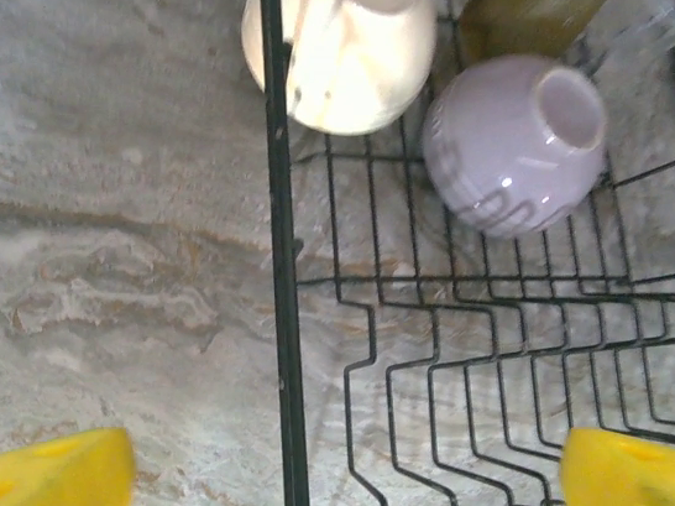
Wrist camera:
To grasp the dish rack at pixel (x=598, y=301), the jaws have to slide right.
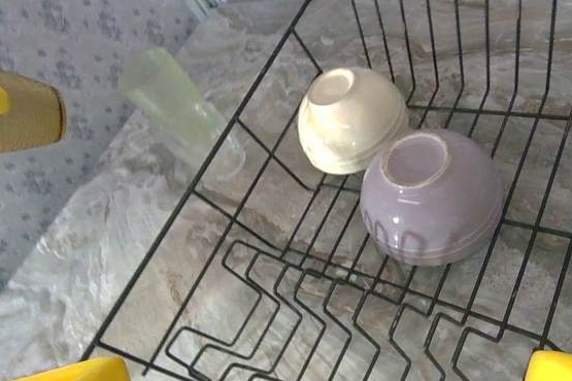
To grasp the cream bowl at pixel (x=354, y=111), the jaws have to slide right.
